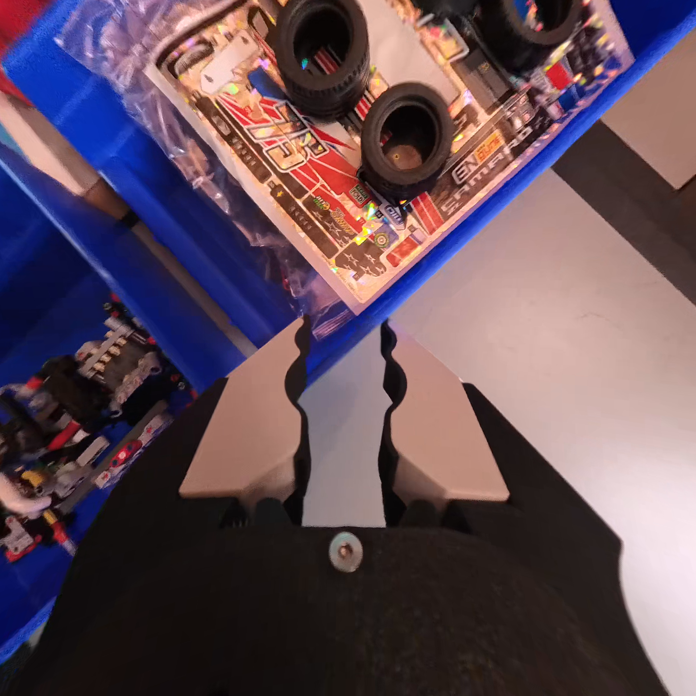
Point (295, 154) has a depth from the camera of 155 millimetres.
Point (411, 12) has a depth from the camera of 140 millimetres.
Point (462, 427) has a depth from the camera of 78 millimetres.
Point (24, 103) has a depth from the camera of 207 millimetres.
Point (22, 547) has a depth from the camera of 214 millimetres.
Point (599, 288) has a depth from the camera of 206 millimetres.
